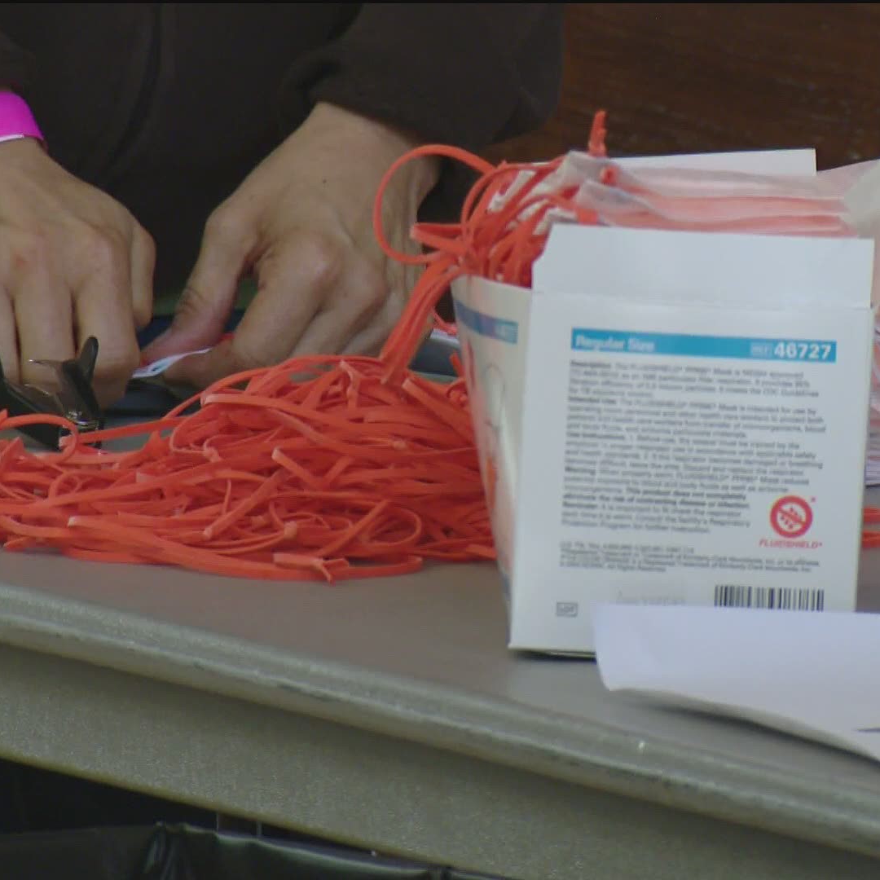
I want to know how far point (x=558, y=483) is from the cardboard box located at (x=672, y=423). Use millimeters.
approx. 46 millimeters

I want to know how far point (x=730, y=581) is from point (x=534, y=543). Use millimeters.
approx. 73 millimeters

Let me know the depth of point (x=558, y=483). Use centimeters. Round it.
approx. 91 centimeters

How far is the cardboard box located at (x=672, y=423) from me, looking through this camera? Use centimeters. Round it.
approx. 91 centimeters

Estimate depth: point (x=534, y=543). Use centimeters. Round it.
approx. 92 centimeters

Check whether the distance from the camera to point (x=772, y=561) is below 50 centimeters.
no

